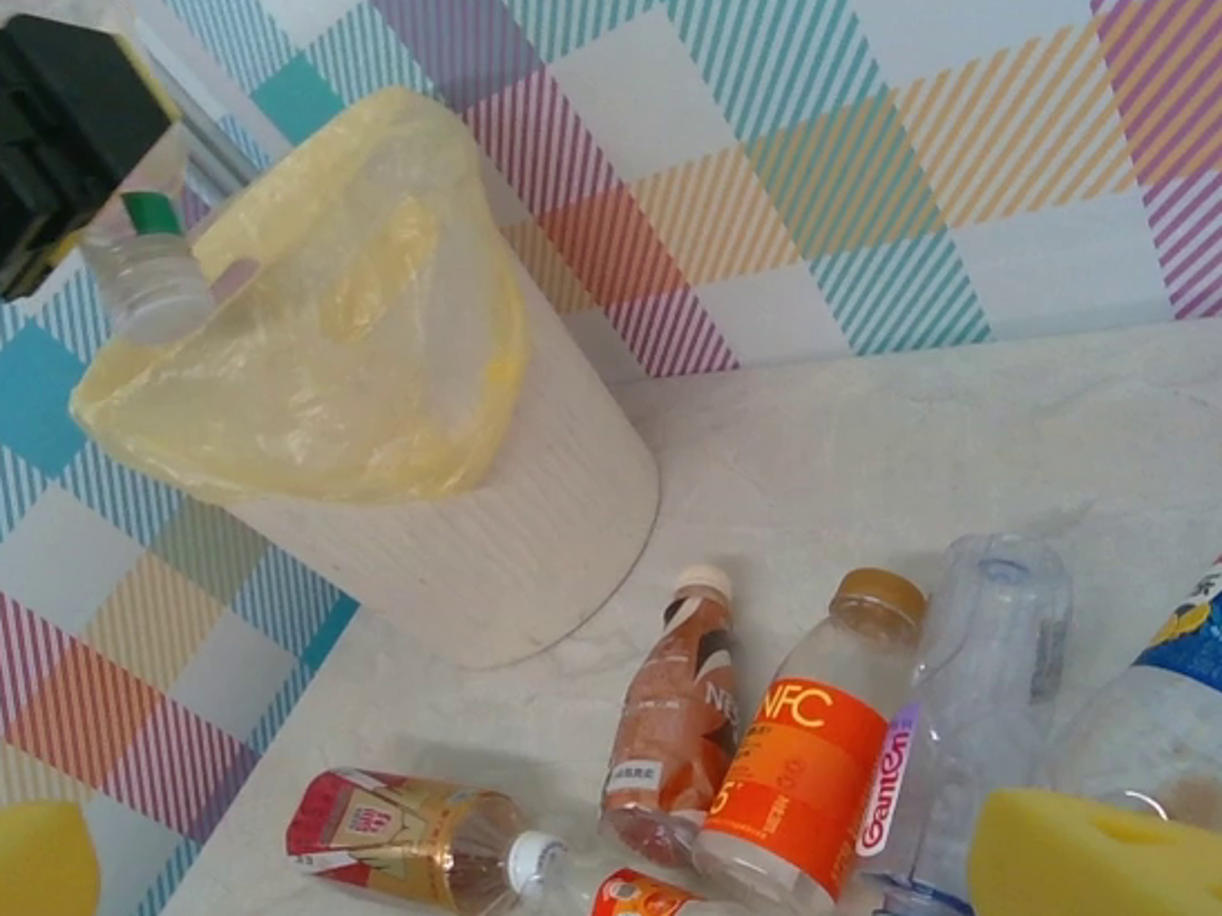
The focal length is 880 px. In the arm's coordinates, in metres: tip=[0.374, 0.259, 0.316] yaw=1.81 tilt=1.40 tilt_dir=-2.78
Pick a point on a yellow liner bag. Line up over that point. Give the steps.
Yellow liner bag: pixel (336, 307)
Going straight down, the gripper lands: below the image
Error right in the image ≈ -0.114 m
Error up in the image ≈ 0.309 m
Image right, in the arm's axes = (cos(yaw), sin(yaw)) = (cos(1.81), sin(1.81)) = (-0.237, 0.972)
Image up, in the arm's axes = (-sin(yaw), cos(yaw)) = (-0.972, -0.237)
Move = error right × image right + error up × image up = -0.114 × (-0.237, 0.972) + 0.309 × (-0.972, -0.237) = (-0.273, -0.184) m
Goal = tip + move = (0.374, 0.259) + (-0.273, -0.184) = (0.101, 0.075) m
Distance to move = √((-0.273)² + (-0.184)²) = 0.329 m
Lined up already (within 0.02 m)? 0.329 ≥ 0.02, so no
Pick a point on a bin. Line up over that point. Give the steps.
Bin: pixel (503, 530)
Going straight down, the gripper lands: below the image
Error right in the image ≈ -0.147 m
Error up in the image ≈ 0.344 m
Image right, in the arm's axes = (cos(yaw), sin(yaw)) = (cos(1.81), sin(1.81)) = (-0.237, 0.972)
Image up, in the arm's axes = (-sin(yaw), cos(yaw)) = (-0.972, -0.237)
Move = error right × image right + error up × image up = -0.147 × (-0.237, 0.972) + 0.344 × (-0.972, -0.237) = (-0.300, -0.224) m
Goal = tip + move = (0.374, 0.259) + (-0.300, -0.224) = (0.074, 0.035) m
Distance to move = √((-0.300)² + (-0.224)²) = 0.374 m
Lined up already (within 0.02 m)? 0.374 ≥ 0.02, so no
